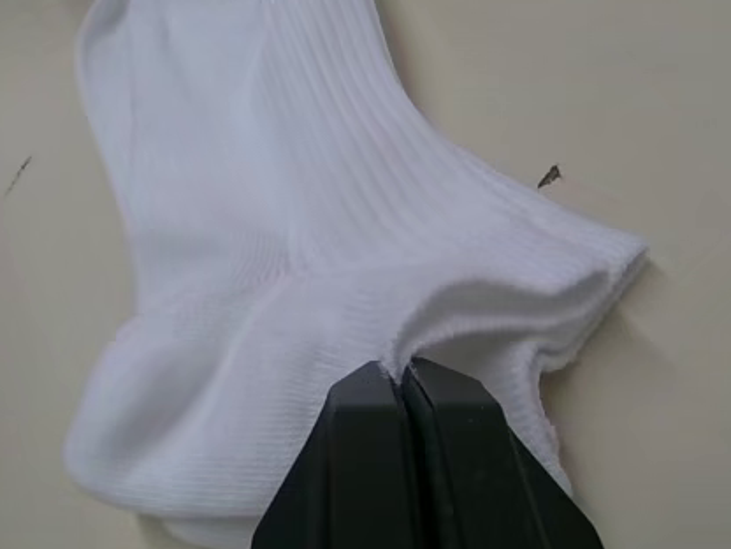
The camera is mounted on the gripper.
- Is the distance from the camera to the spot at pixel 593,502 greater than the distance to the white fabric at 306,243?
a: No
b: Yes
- a
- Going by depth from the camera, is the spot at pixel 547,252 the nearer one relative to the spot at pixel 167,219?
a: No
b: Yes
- b
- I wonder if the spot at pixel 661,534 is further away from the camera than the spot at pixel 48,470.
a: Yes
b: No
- b
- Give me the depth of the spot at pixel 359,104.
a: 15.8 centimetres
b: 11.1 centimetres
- a
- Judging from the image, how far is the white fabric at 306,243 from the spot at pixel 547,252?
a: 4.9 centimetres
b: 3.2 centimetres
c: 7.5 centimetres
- a
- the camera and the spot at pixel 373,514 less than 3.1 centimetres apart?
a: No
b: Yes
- a
